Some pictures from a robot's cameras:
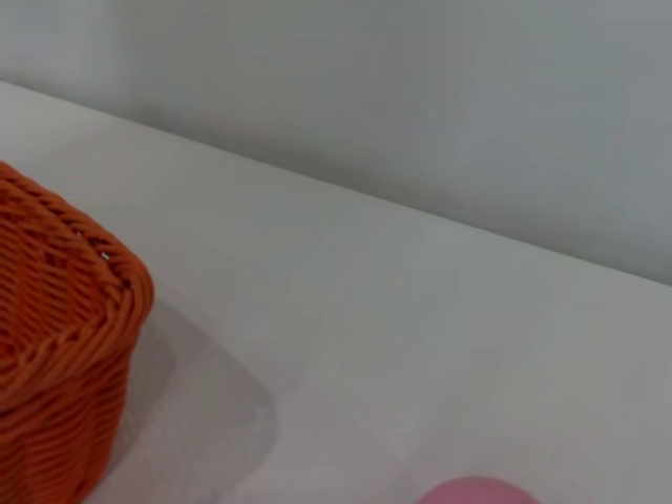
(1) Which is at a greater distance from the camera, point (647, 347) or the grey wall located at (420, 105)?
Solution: grey wall located at (420, 105)
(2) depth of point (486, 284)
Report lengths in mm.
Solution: 404
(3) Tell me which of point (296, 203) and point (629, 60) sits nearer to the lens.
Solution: point (629, 60)
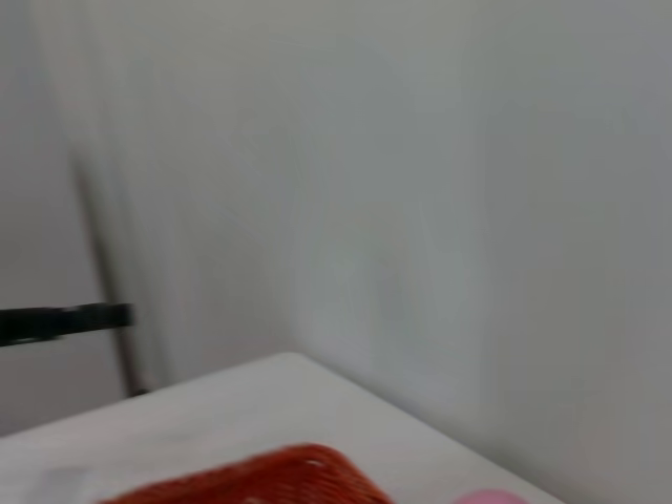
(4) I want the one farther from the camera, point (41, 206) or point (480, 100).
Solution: point (41, 206)
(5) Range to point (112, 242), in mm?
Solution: 1358
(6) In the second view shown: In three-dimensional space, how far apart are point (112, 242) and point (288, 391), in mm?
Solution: 753
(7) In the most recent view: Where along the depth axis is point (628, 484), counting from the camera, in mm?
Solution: 469
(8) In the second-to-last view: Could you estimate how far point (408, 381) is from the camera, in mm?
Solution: 343
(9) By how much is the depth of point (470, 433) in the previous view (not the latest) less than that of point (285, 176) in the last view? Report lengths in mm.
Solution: 434
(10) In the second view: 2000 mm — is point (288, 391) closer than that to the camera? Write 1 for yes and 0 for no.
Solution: 1
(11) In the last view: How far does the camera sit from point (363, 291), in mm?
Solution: 683
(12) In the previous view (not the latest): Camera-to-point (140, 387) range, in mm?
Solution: 339
